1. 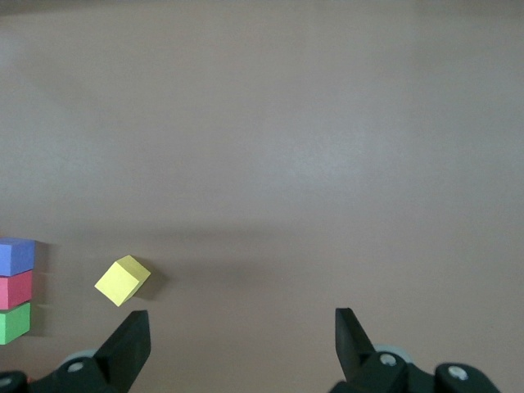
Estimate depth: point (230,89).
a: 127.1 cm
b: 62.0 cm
b
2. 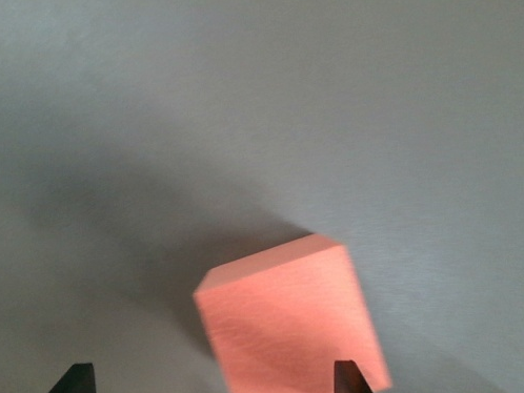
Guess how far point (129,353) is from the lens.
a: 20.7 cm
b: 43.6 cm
a
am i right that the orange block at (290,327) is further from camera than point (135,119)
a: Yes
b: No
b
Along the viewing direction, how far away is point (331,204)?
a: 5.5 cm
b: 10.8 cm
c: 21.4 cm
c
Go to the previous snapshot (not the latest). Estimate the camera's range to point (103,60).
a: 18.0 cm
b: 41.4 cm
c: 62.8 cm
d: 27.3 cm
c
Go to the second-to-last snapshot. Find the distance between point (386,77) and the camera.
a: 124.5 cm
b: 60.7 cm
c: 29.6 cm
b
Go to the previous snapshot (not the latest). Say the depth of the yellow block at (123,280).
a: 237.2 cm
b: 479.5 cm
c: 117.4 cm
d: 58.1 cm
d
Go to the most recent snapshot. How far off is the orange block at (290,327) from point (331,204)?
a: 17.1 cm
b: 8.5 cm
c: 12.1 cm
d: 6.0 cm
b
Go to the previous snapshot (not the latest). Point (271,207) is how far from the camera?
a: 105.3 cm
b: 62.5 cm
b
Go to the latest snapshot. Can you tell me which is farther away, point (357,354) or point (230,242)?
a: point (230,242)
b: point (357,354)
a
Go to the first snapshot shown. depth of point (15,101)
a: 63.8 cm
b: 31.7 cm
a
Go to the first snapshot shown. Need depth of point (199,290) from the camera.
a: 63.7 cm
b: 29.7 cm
a
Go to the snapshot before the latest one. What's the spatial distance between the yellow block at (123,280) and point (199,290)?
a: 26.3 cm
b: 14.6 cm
b
